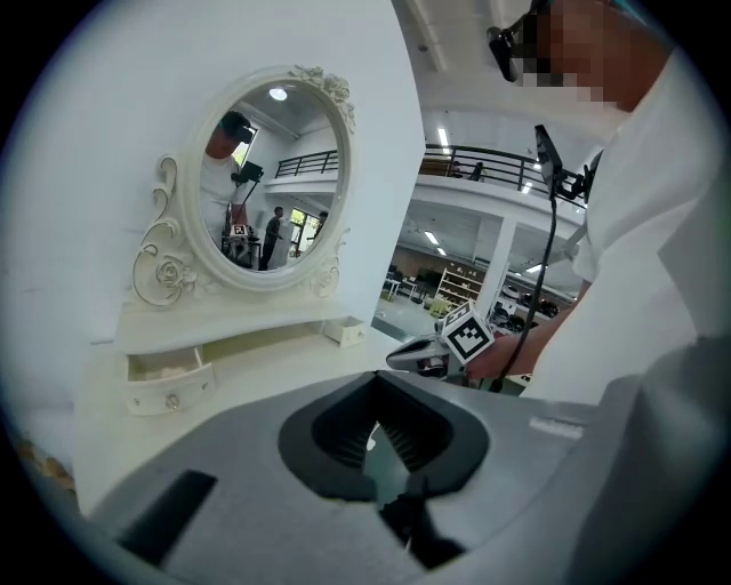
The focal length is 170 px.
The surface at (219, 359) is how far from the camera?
Approx. 0.330 metres
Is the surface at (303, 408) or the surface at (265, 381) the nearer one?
The surface at (303, 408)
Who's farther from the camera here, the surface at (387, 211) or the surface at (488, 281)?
The surface at (488, 281)
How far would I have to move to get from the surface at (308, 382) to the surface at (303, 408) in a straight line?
Approx. 0.393 metres
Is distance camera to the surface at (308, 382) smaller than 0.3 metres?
No
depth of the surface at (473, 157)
Approx. 2.670 metres
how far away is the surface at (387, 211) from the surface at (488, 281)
Approx. 2.467 metres
